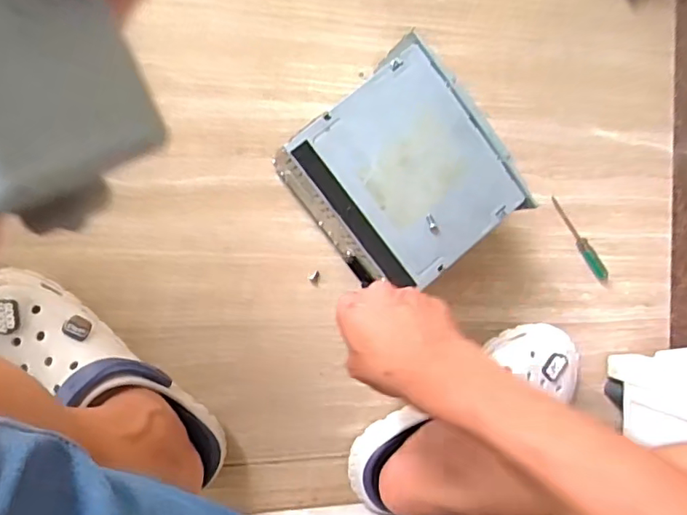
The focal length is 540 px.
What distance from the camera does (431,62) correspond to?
0.475 meters

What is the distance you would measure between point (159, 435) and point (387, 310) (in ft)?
0.666

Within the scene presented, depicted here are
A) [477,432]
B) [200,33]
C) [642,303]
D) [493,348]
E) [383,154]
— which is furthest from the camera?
[642,303]

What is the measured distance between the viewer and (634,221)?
62.2 cm

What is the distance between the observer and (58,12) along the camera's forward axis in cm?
6.8

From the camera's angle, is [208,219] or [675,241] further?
[675,241]

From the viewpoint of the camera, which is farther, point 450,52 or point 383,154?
point 450,52

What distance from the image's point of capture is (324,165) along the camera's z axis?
0.455 metres

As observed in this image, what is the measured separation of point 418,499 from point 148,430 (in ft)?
0.832

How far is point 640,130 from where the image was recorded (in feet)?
2.057

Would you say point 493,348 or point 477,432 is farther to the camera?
point 493,348

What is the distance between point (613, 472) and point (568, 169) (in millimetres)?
409

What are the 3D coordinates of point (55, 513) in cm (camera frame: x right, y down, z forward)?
(-12.3, 10.9, 22.1)

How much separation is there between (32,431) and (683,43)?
74.2 cm

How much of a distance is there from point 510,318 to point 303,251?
0.779 feet

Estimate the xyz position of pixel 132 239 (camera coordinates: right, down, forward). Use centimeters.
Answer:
(-20.3, -1.7, 50.5)

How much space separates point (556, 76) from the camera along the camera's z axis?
60.7cm

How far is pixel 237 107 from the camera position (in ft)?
1.752

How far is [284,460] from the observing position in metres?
0.561

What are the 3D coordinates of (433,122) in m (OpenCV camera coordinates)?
(0.077, -0.116, 0.473)

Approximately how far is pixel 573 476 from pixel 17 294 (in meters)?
0.426

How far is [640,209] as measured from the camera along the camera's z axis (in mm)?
622

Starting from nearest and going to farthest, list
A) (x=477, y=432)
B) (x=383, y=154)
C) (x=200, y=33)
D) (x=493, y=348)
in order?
(x=477, y=432) < (x=383, y=154) < (x=200, y=33) < (x=493, y=348)
